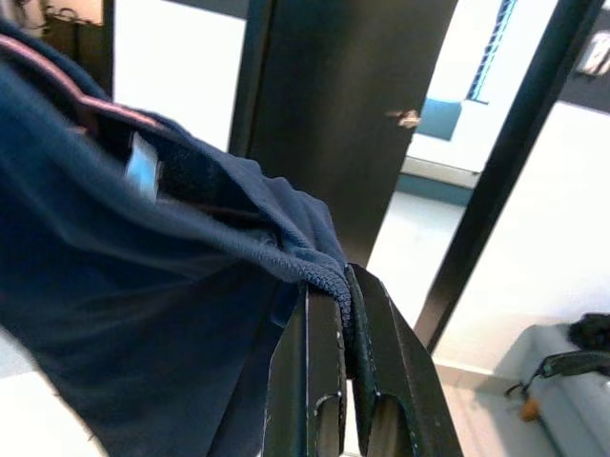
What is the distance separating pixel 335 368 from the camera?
0.069 metres

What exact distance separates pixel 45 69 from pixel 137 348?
98mm

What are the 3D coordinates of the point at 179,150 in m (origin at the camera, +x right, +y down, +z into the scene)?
(-0.040, -0.022, 0.121)

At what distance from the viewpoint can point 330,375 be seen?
6.7 centimetres

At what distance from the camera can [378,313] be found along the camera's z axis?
8.1 centimetres

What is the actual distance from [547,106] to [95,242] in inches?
42.80

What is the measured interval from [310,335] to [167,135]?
80mm

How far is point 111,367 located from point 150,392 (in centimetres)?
1.8

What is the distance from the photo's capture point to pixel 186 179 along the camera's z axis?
0.123 meters

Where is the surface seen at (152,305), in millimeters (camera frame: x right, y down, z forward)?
(-53, 30, 132)

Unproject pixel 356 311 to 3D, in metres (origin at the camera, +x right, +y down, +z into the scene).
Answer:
(0.011, 0.019, 0.081)

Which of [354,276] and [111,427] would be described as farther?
[111,427]

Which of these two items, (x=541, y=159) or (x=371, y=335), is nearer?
(x=371, y=335)

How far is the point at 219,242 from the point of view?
8.9 cm

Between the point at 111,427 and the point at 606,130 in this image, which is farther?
the point at 606,130

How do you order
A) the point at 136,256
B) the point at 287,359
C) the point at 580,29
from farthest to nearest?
the point at 580,29 → the point at 136,256 → the point at 287,359

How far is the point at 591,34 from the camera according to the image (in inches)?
34.22

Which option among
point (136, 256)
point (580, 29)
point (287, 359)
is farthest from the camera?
point (580, 29)

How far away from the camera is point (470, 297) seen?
3.728 ft

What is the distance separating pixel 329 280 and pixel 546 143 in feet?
3.570

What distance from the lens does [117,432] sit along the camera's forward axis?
6.31 inches

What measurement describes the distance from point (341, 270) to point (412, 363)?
29 mm

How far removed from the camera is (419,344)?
0.255 ft
